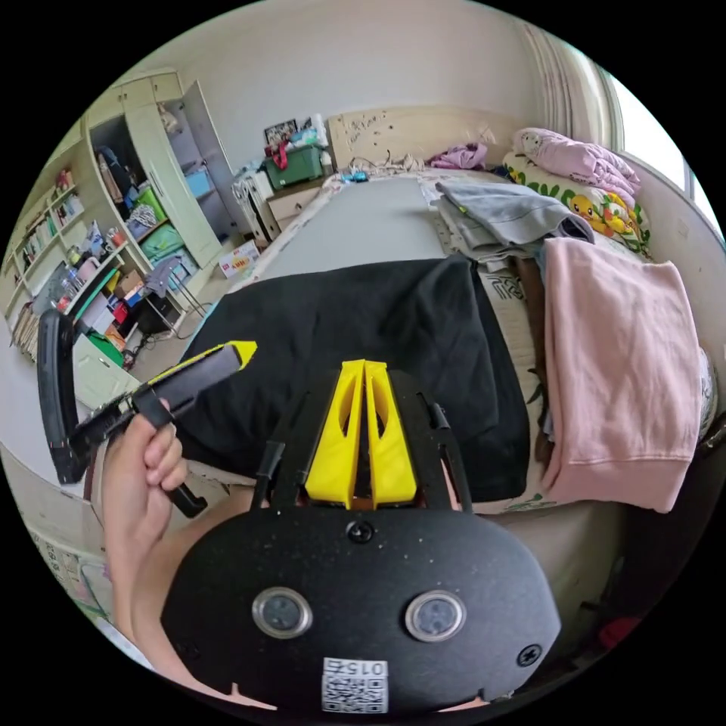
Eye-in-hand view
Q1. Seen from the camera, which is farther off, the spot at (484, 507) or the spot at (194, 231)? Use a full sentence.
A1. Of the spot at (484, 507) and the spot at (194, 231), the one with the larger depth is the spot at (194, 231).

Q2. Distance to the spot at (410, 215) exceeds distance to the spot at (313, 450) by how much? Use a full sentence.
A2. Depth-wise, the spot at (410, 215) exceeds the spot at (313, 450) by 533 mm.

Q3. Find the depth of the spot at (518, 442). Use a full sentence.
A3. In camera coordinates, the spot at (518, 442) has a depth of 206 mm.

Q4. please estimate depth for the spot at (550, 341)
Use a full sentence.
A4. Looking through the camera, the spot at (550, 341) is about 233 mm away.

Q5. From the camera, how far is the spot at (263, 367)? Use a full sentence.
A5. In camera coordinates, the spot at (263, 367) has a depth of 306 mm.

